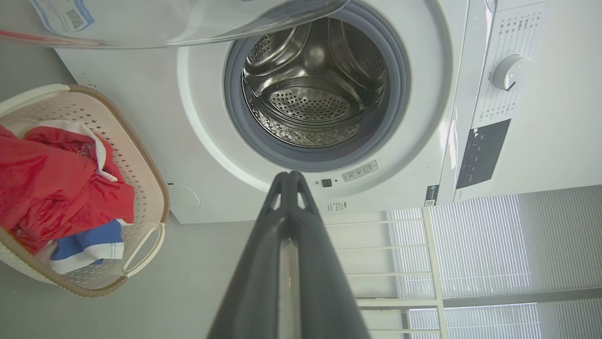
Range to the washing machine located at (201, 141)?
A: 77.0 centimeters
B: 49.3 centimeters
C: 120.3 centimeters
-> B
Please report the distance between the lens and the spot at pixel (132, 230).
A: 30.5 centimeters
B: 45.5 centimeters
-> B
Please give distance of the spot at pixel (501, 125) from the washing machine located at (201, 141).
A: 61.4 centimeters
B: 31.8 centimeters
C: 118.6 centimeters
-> A
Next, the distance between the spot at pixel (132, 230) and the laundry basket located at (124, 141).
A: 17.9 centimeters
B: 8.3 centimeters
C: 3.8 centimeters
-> A
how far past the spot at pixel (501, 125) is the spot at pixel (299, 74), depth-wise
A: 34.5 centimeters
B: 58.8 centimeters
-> A
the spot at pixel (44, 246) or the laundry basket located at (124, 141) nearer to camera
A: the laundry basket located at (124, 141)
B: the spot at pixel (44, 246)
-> B
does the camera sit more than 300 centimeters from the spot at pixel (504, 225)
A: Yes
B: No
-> B
